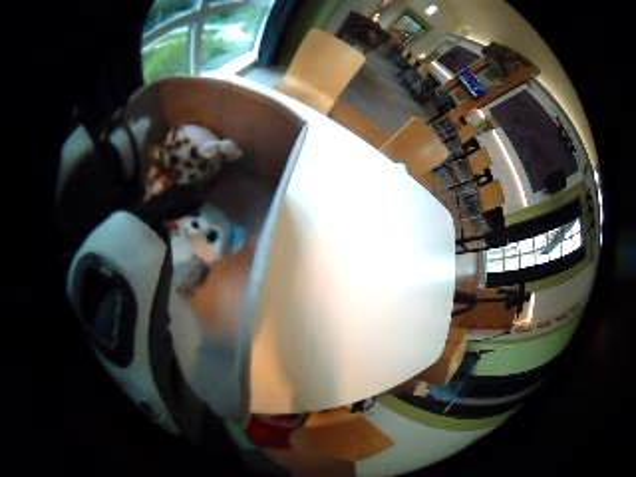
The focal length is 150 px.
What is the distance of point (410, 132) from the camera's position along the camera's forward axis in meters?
0.633

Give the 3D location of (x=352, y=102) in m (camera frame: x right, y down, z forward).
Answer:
(0.407, -1.729, 1.620)

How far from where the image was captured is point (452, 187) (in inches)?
83.67

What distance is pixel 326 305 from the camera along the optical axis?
28.7 centimetres

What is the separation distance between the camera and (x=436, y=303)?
0.451 metres

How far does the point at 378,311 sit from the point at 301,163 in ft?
1.330

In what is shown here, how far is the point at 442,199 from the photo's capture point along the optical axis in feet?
6.446

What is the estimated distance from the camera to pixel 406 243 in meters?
0.426

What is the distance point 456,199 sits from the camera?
2.113 meters

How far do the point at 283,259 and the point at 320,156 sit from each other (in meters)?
0.264

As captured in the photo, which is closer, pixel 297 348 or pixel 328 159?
pixel 297 348

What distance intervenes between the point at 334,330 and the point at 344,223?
240 millimetres

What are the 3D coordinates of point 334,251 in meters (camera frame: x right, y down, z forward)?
(0.026, 0.048, 0.319)

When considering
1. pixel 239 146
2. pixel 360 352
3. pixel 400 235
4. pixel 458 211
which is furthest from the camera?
pixel 458 211

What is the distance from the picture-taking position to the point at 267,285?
250 millimetres

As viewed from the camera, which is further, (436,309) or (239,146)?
(436,309)

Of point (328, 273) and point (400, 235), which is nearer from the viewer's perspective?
point (328, 273)

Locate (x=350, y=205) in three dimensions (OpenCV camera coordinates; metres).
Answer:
(0.068, -0.057, 0.360)

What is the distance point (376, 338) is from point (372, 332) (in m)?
0.027

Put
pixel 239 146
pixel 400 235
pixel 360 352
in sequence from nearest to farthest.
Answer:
1. pixel 239 146
2. pixel 360 352
3. pixel 400 235

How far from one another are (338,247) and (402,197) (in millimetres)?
307

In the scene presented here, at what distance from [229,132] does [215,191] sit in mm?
93

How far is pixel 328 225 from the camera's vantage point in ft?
1.062
